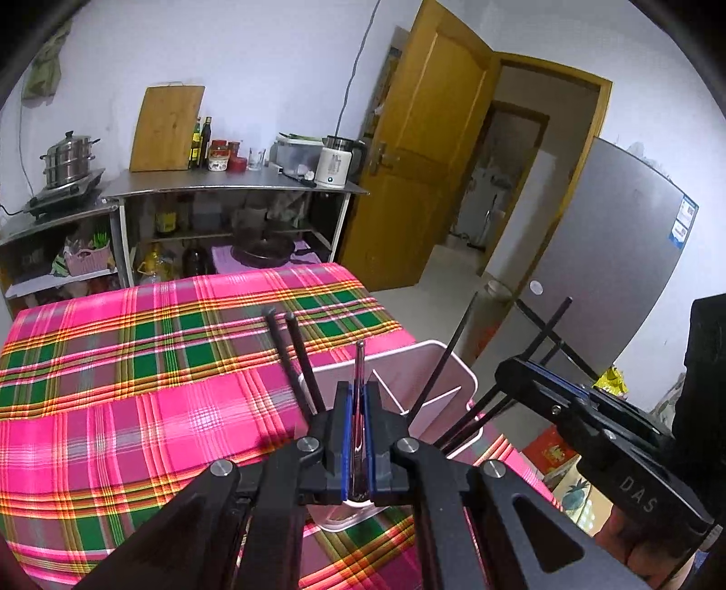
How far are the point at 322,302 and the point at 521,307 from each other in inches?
34.70

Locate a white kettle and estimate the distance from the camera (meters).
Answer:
(333, 168), 1.093 meters

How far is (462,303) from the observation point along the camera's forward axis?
223.3 cm

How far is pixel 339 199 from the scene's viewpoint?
1.330 metres

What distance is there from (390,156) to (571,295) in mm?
1090

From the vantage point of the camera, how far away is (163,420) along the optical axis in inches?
9.38

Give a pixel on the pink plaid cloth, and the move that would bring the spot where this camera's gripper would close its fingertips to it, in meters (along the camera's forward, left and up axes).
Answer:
[136, 409], offset (0.101, 0.258, -0.071)

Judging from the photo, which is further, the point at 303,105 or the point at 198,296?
the point at 303,105

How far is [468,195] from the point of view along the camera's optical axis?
10.312 ft

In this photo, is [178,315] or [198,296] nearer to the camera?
[178,315]

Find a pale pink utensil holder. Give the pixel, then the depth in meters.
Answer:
[410, 379], 0.274 meters

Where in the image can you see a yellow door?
(426, 159)

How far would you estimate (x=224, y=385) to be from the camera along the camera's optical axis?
1.001 ft

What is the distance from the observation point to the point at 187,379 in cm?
29.0

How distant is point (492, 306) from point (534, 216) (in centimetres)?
103.4

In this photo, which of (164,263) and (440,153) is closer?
(164,263)

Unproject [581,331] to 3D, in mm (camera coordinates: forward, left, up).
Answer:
(784, -816, -50)

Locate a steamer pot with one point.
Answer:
[68, 159]

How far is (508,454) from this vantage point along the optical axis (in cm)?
32.4

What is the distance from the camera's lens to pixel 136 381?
0.256 metres

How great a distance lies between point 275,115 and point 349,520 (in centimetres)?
161.5

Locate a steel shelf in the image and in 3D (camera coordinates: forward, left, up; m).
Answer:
(236, 184), at (0.914, 0.477, 0.513)

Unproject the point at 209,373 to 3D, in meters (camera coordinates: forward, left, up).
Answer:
(0.309, 0.189, -0.070)
